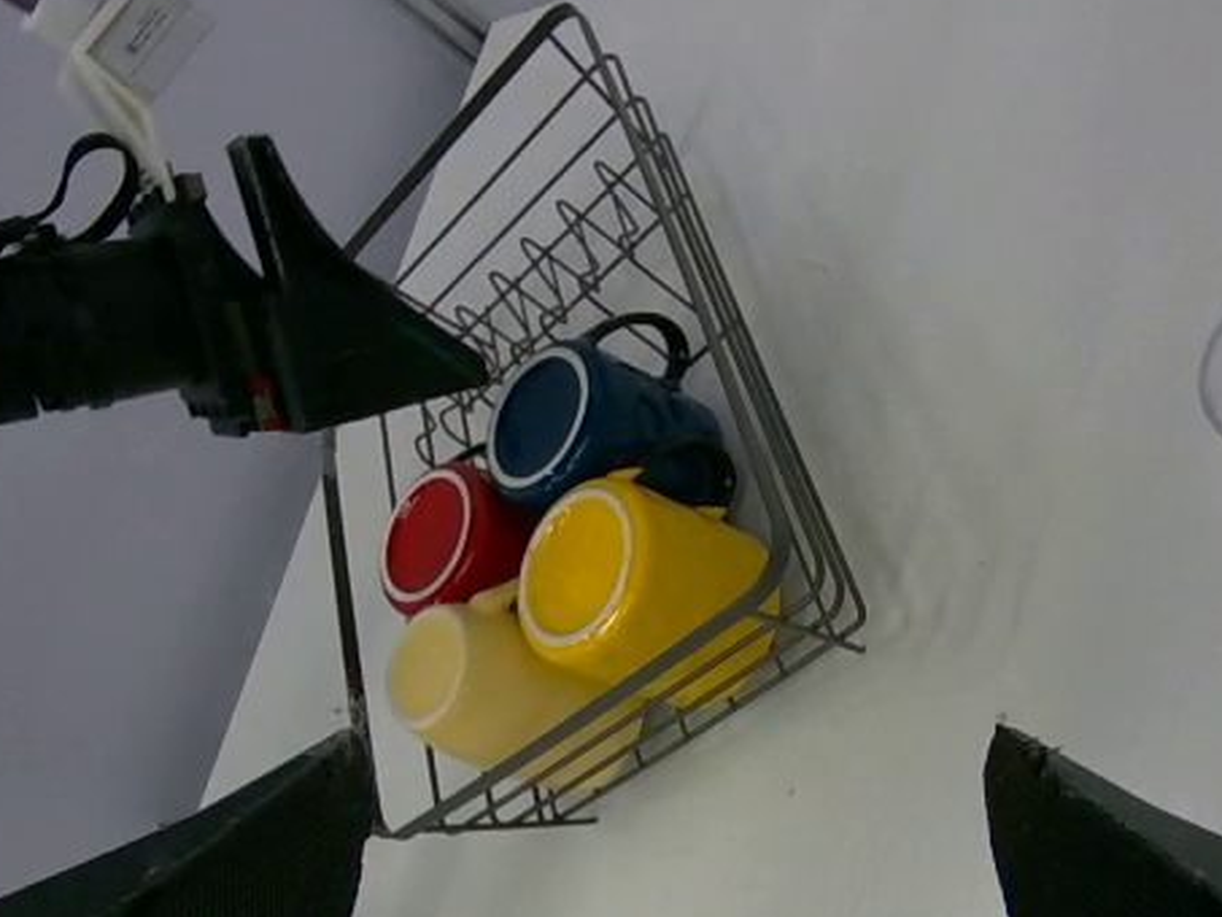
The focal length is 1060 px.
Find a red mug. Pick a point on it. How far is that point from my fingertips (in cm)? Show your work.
Where the fingertips would meet: at (674, 753), depth ≈ 14.9 cm
Red mug: at (457, 538), depth ≈ 50.6 cm
Ahead = object depth - fingertip depth = 50.6 - 14.9 = 35.7 cm
Right of the fingertips ≈ -10.9 cm
Down from the fingertips ≈ -5.3 cm
Straight-line distance = sqrt(ahead^2 + right^2 + down^2) = sqrt(35.7^2 + (-10.9)^2 + (-5.3)^2) = 37.7 cm
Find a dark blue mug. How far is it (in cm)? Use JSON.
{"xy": [581, 416], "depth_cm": 46.6}
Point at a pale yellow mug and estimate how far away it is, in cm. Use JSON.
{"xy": [468, 686], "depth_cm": 44.7}
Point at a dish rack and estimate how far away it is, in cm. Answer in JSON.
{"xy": [581, 219], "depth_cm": 68.3}
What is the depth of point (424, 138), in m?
0.924
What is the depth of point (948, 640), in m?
0.444
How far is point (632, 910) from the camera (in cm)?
51.6
